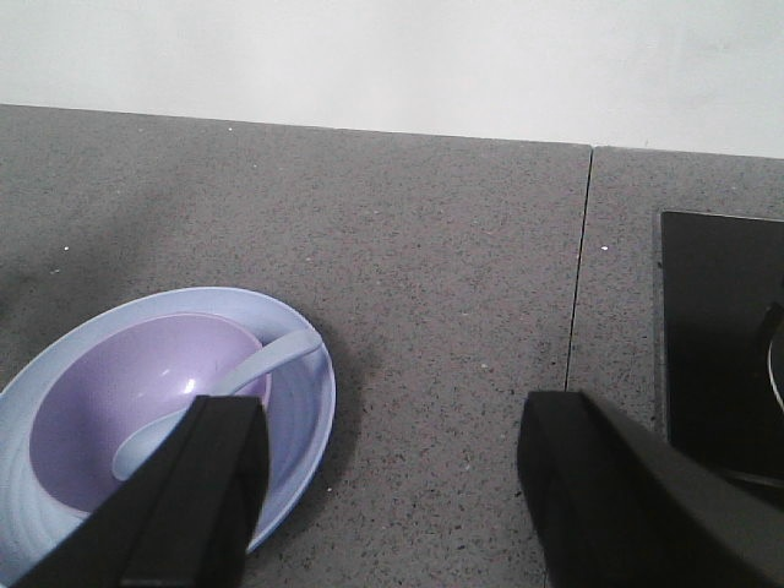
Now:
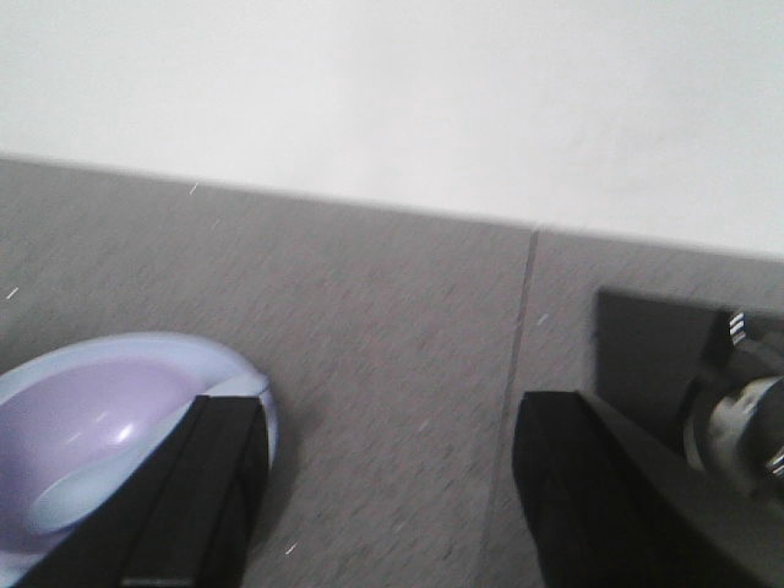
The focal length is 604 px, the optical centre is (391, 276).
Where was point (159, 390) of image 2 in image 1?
[220, 341]
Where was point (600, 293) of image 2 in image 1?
[664, 220]
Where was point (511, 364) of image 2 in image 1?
[572, 297]
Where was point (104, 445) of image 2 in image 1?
[175, 395]
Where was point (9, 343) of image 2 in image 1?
[68, 298]
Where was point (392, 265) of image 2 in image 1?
[441, 198]
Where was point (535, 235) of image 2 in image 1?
[593, 158]
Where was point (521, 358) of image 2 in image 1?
[582, 290]
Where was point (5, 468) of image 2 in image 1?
[80, 424]
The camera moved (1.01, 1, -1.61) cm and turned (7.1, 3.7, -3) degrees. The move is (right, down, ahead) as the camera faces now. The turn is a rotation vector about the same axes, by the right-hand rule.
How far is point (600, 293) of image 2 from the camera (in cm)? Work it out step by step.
Same point in image 1: (664, 220)
Lens distortion: small
With the camera's turn undone = (664, 220) rotated by (-7.1, -3.7, 3) degrees = (618, 308)
Parallax in x = 618 - 600 = 18 px
Pixels from centre = 618 - 391 = 227 px
Depth = (focal length * move right - pixels from centre * move ahead) / parallax = (604 * 1.01 - 227 * (-1.61)) / 18 = (610.04 - (-365.47)) / 18 = 975.51 / 18 = 54.2 cm
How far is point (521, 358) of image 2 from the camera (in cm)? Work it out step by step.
Same point in image 1: (582, 290)
Lens distortion: small
With the camera's turn undone = (582, 290) rotated by (-7.1, -3.7, 3) degrees = (539, 373)
Parallax in x = 539 - 521 = 18 px
Pixels from centre = 539 - 391 = 148 px
Depth = (focal length * move right - pixels from centre * move ahead) / parallax = (604 * 1.01 - 148 * (-1.61)) / 18 = (610.04 - (-238.28)) / 18 = 848.32 / 18 = 47.1 cm
